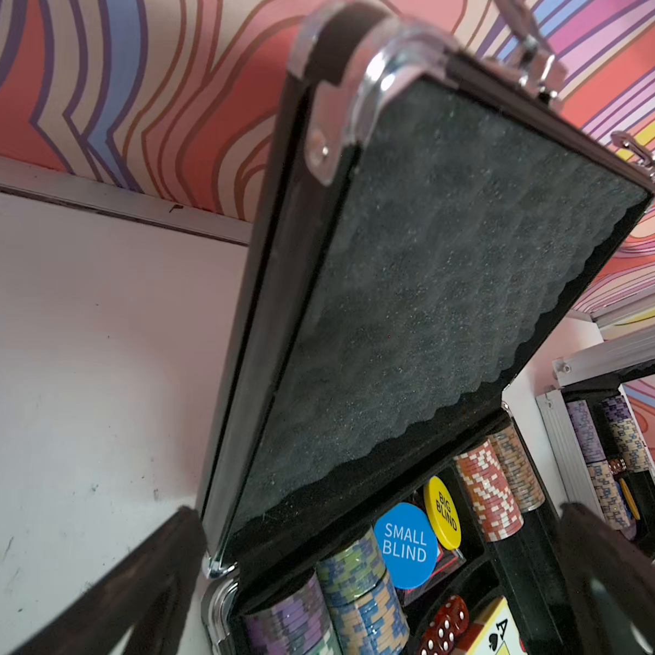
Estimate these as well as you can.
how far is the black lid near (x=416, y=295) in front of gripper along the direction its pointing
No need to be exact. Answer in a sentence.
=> The forward offset of the black lid near (x=416, y=295) from the gripper's fingertips along the tool axis is 7 cm.
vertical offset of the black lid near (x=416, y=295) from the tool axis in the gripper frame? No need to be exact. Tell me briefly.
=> Shift 3 cm up.
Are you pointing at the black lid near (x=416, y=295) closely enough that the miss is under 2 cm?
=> No.
